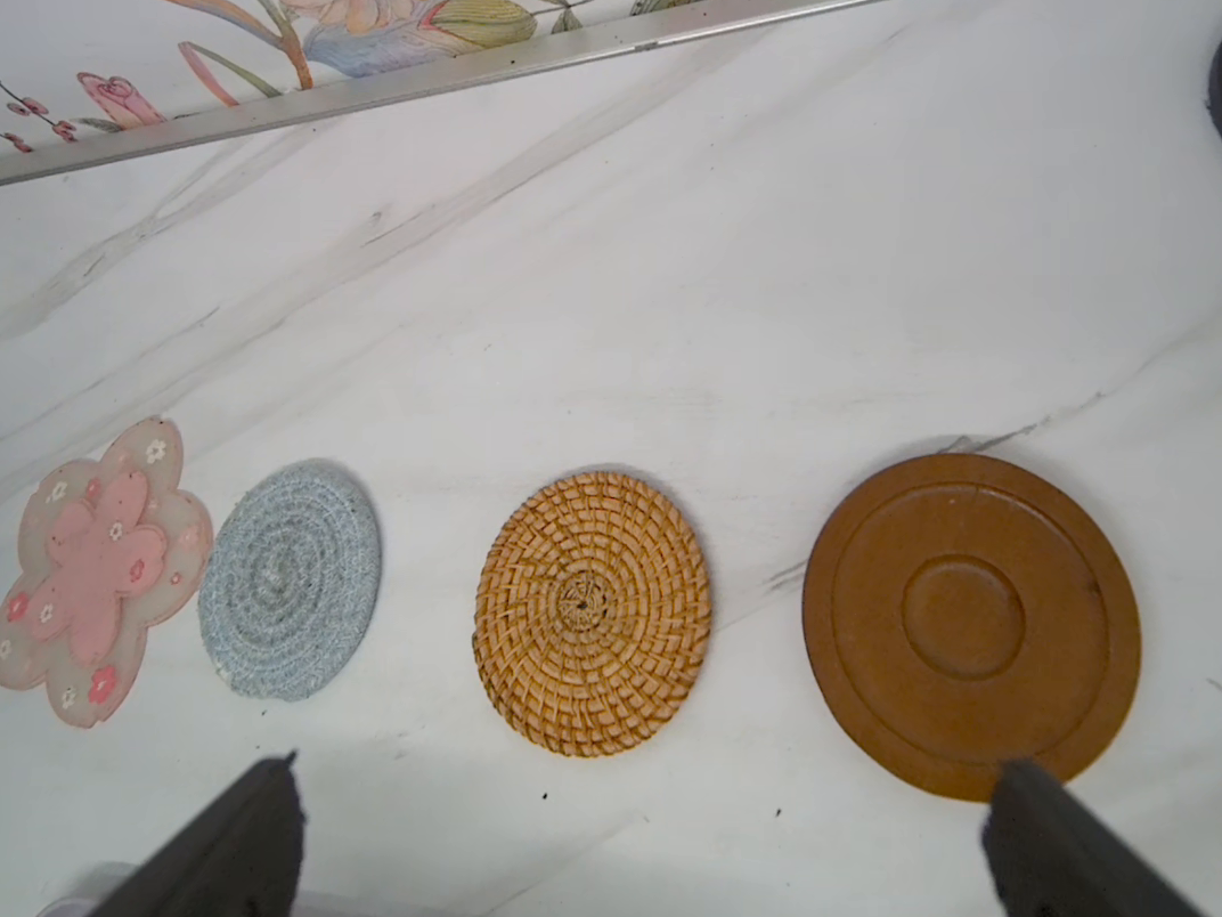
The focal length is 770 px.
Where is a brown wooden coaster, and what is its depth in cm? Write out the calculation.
Location: (968, 590)
Endpoints: (812, 665), (1127, 582)
Span in pixels = √((1127 - 812)² + (665 - 582)²) = 326 px
Physical span ≈ 10.7 cm
Depth = focal length × physical span / span in pixels = 770 × 10.7 / 326 = 25.3 cm
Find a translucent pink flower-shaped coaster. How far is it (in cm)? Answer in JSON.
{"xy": [116, 537], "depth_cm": 42.9}
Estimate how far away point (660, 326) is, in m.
0.358
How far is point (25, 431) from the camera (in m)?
0.490
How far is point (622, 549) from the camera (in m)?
0.322
